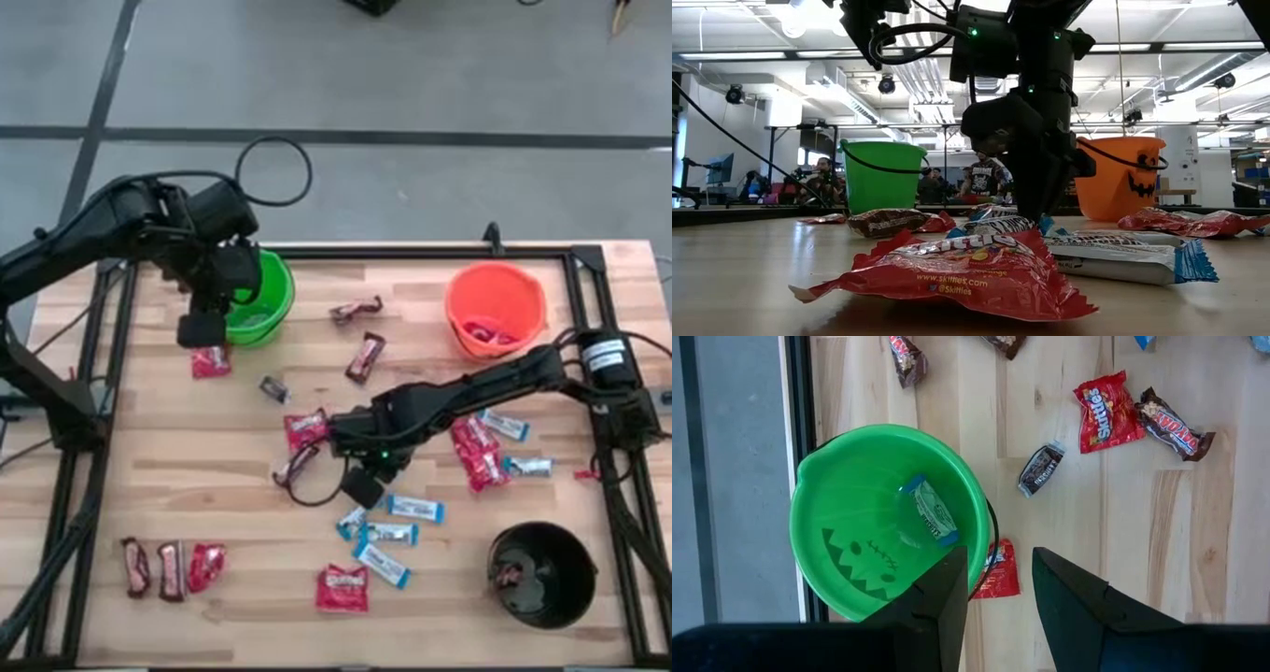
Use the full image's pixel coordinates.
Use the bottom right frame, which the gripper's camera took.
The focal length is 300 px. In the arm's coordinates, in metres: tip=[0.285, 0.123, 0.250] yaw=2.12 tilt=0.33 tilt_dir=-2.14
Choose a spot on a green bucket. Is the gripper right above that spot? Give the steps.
Green bucket: at (837, 484)
Spot straight below the gripper: (1015, 511)
Offset right in the image ≈ -0.162 m
Offset up in the image ≈ 0.031 m
Image right, in the arm's axes = (cos(yaw), sin(yaw)) = (cos(2.12), sin(2.12)) = (-0.522, 0.853)
Image up, in the arm's axes = (-sin(yaw), cos(yaw)) = (-0.853, -0.522)
Move = offset right * image right + offset up * image up = -0.162 * (-0.522, 0.853) + 0.031 * (-0.853, -0.522) = (0.058, -0.154) m
Goal = tip + move = (0.285, 0.123) + (0.058, -0.154) = (0.343, -0.031) m
Distance to move = sqrt(0.058^2 + (-0.154)^2) = 0.165 m
Lined up (within 0.02 m)? 0.165 >= 0.02, so no
